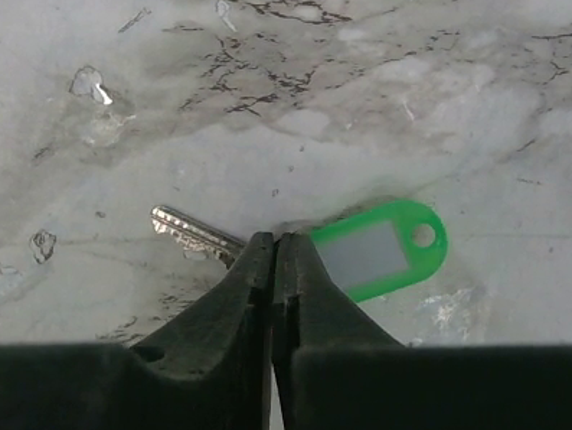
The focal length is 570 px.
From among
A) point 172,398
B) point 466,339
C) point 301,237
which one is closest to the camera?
point 172,398

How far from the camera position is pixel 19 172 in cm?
15.4

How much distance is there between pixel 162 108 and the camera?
151 millimetres

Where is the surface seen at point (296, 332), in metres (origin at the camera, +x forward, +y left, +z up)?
(0.085, -0.002, -0.017)

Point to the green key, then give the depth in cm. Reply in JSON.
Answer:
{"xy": [382, 247], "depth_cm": 15.7}

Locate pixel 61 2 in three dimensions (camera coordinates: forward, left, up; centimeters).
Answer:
(14.6, 5.9, 5.5)

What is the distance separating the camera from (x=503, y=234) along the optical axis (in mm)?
159

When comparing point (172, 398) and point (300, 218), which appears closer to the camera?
point (172, 398)

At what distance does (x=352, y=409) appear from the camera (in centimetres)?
3.2

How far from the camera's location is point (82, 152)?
0.502 feet

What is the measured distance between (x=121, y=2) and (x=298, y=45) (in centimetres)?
4.8

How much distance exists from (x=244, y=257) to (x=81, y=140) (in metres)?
0.061

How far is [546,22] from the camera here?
14.8cm

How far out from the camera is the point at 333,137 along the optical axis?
153 mm

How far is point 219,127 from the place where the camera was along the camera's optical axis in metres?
0.152

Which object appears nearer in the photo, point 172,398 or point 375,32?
point 172,398

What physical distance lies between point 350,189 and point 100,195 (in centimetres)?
6.8
